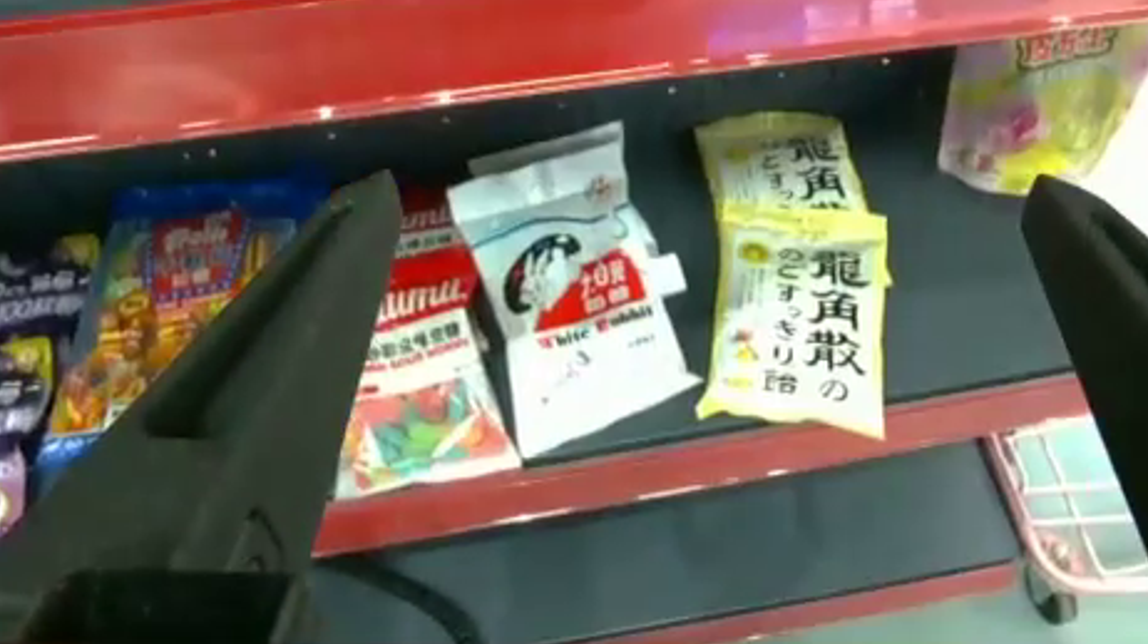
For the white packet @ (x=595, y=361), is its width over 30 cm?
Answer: no
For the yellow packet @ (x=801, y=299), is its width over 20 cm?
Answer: no
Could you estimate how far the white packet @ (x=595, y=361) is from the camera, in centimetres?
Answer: It's about 59.9 cm away.
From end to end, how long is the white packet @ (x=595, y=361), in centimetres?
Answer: I'd say 20.4 cm.
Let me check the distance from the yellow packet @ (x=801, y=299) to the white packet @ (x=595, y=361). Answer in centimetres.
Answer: Around 16.5 cm, point to point.
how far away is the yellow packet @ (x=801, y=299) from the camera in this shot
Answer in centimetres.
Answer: 63.0 cm.
